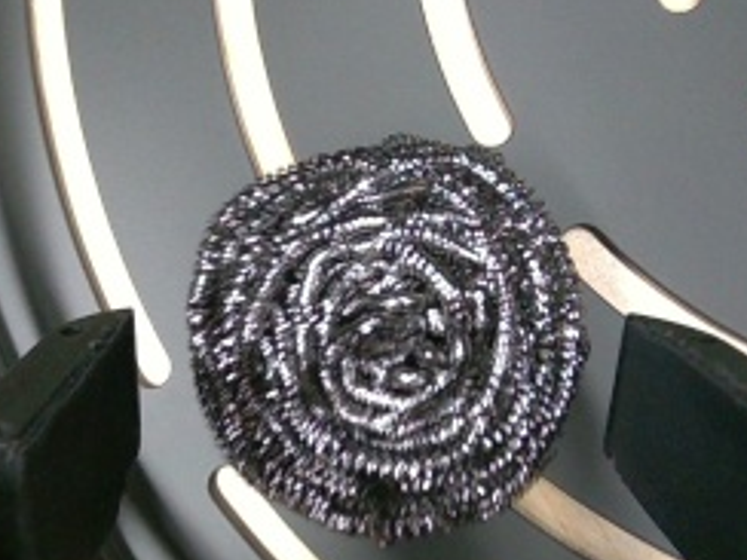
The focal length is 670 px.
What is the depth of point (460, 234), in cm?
8.8
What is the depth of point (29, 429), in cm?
6.6
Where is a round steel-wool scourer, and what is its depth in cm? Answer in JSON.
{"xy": [387, 328], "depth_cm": 8.9}
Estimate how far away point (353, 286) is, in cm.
9.0
